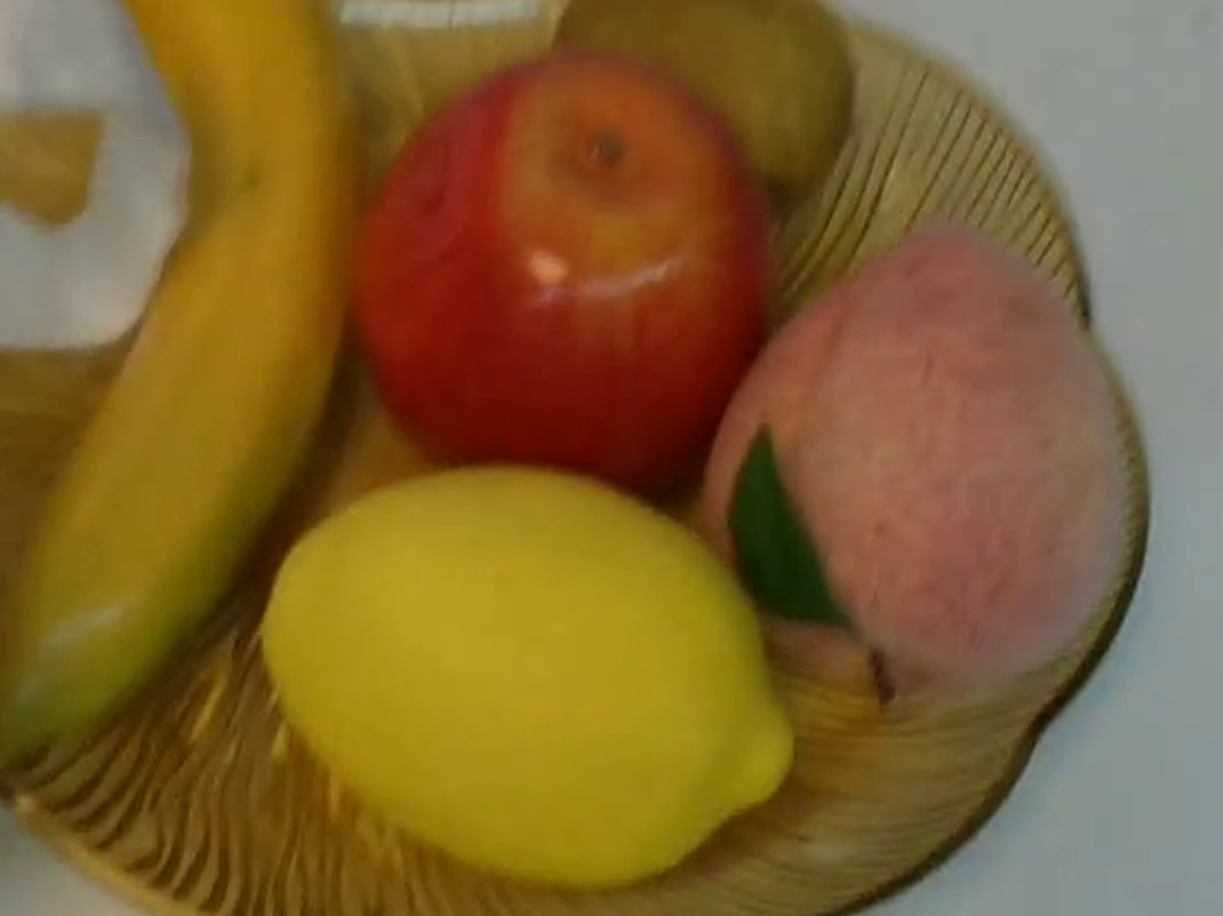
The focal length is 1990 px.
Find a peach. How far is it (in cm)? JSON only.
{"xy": [927, 403], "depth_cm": 31.2}
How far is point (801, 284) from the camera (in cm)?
41.4
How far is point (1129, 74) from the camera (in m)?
0.49
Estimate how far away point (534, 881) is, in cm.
32.4
